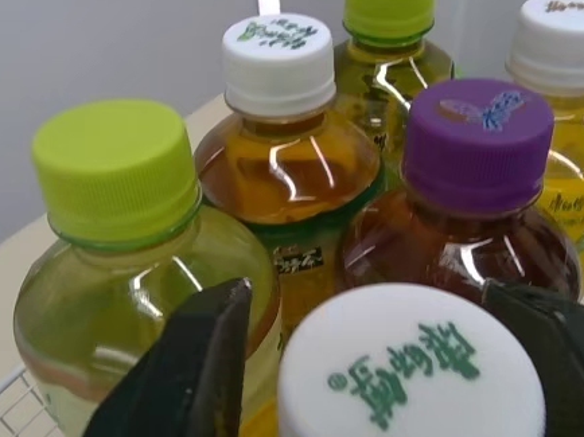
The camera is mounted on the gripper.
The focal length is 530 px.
### Which would the camera see as farther away: the spot at pixel [507, 303] or the cap near [408, 418]?
the spot at pixel [507, 303]

### Which would the camera see as farther away: the spot at pixel [417, 331] or the spot at pixel [483, 94]?
the spot at pixel [483, 94]

### Which would the camera see as farther away: the spot at pixel [269, 131] or the spot at pixel [172, 214]?
the spot at pixel [269, 131]

### The spot at pixel [533, 170] — depth?
108 mm

### Depth reading at the spot at pixel [82, 318]?
118 mm

### How far is the spot at pixel [483, 94] from the cap near [408, 418]?
82 mm

